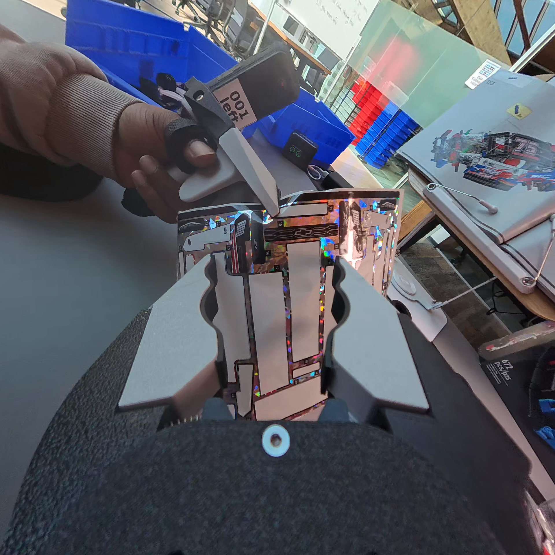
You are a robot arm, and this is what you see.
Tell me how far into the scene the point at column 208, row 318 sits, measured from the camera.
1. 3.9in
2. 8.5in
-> 1. 3.9in
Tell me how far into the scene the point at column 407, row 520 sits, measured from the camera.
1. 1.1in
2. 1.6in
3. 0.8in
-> 2. 1.6in
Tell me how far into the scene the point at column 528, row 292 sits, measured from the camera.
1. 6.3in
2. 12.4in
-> 2. 12.4in
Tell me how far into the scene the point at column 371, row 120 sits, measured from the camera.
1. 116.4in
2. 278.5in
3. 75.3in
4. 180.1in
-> 4. 180.1in
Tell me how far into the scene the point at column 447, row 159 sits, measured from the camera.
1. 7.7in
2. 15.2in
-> 2. 15.2in
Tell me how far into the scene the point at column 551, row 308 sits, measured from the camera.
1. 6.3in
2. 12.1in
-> 2. 12.1in
